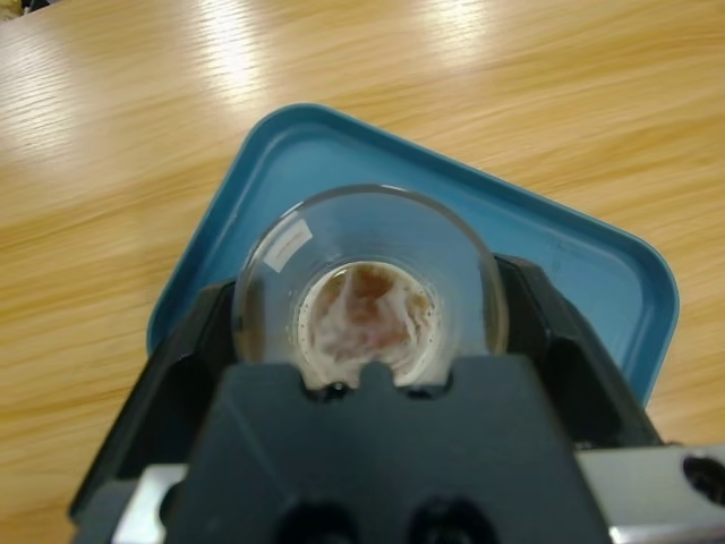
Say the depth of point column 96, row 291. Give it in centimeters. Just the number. 19.2
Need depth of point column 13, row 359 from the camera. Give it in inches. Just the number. 7.5
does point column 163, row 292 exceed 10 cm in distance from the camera Yes
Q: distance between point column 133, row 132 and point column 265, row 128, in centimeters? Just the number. 8.6
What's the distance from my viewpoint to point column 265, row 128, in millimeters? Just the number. 193
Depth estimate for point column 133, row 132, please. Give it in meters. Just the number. 0.204
